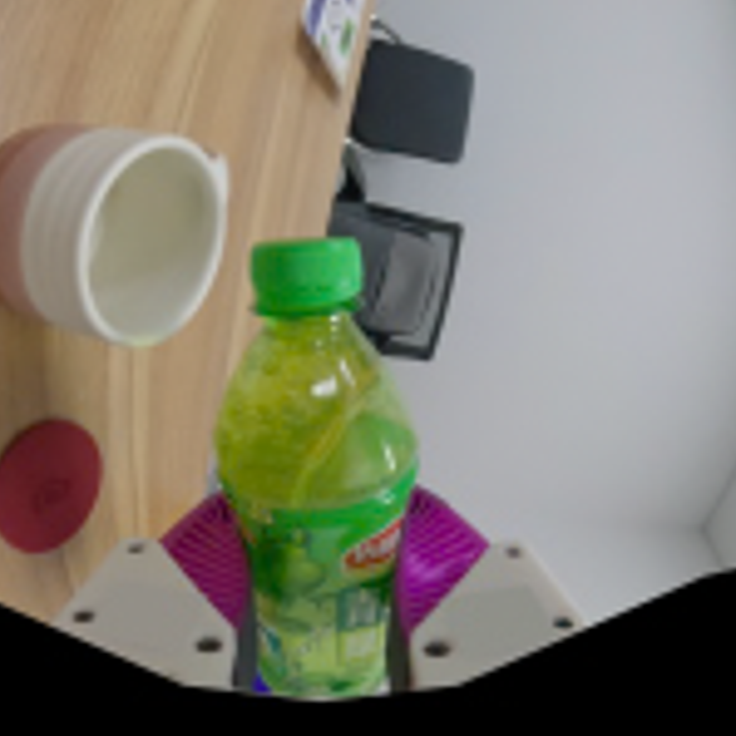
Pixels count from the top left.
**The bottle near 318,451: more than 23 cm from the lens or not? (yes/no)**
No.

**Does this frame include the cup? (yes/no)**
Yes.

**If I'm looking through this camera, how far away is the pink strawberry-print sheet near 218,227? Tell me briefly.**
This photo doesn't show any pink strawberry-print sheet.

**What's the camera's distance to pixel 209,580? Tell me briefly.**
Relative to the camera, pixel 209,580 sits at a depth of 8.7 cm.

